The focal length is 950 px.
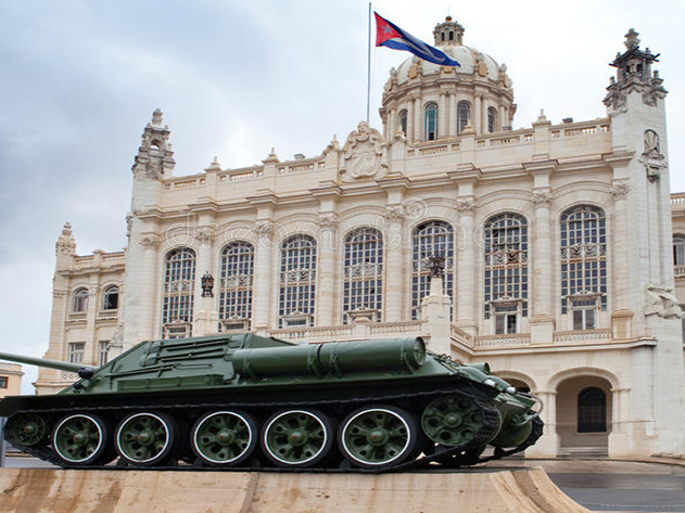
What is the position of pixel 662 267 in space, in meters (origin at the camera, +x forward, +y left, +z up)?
(40.05, -13.51, -0.46)

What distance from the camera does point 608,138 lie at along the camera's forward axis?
1672 inches

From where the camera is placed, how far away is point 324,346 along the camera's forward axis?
1409cm

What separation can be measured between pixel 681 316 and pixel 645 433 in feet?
17.2

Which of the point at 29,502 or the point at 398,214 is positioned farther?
the point at 398,214

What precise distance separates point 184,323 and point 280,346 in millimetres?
33764

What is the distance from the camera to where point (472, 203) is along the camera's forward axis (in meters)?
43.5

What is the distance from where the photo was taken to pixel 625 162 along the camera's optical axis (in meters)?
41.1

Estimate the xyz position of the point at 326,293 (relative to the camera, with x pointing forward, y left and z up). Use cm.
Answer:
(4503, 77, -175)

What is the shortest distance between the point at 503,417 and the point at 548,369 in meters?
25.6

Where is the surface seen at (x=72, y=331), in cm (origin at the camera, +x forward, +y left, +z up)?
(5888, 1678, -465)

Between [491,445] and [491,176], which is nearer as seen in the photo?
[491,445]

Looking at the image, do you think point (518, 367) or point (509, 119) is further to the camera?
point (509, 119)

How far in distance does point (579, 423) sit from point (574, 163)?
1149cm

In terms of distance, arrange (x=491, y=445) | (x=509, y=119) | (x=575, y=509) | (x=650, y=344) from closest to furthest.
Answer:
(x=575, y=509) < (x=491, y=445) < (x=650, y=344) < (x=509, y=119)

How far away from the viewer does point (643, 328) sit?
1525 inches

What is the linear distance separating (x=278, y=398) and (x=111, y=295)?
46.8 meters

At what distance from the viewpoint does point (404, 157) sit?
1814 inches

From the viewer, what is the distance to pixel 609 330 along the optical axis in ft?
129

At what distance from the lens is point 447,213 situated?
44.5 metres

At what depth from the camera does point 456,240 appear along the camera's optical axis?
1724 inches

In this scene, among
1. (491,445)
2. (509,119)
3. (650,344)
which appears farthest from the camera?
(509,119)

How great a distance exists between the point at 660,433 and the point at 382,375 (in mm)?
27215
